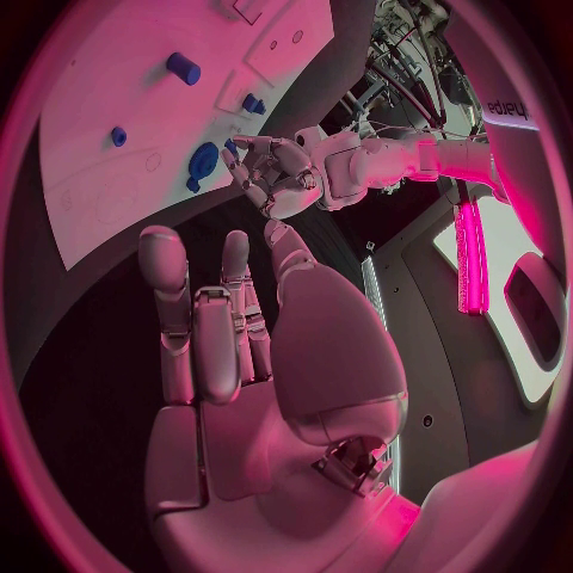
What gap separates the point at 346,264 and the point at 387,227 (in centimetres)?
120.2

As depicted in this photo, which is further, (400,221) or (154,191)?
(400,221)

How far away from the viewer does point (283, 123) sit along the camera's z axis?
361 millimetres

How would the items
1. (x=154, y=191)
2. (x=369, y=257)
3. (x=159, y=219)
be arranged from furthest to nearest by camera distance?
1. (x=369, y=257)
2. (x=159, y=219)
3. (x=154, y=191)

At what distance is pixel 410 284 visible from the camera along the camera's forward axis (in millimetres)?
1801

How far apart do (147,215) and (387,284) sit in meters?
2.631

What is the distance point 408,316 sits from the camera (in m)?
1.580

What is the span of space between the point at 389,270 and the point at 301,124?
2457 mm

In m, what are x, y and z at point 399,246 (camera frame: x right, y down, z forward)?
(2.060, -0.546, 2.347)

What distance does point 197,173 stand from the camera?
23.3cm

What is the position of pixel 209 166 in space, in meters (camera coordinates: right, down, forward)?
(-0.129, -0.170, 0.241)

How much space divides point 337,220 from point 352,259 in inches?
23.61

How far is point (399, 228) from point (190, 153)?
3425mm

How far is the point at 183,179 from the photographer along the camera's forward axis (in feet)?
0.751

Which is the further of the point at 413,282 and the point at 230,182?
the point at 413,282

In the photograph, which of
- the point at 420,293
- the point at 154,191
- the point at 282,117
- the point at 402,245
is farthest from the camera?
the point at 402,245

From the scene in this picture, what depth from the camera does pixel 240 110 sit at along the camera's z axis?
203 mm

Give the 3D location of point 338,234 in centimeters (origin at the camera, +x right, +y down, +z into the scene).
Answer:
(91.7, -65.9, 246.1)

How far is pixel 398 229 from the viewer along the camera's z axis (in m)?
2.551

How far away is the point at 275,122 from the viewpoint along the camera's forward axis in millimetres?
325

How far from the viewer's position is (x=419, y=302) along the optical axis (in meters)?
1.561

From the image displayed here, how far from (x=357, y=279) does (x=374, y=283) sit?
0.291 metres

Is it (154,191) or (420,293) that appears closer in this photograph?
(154,191)
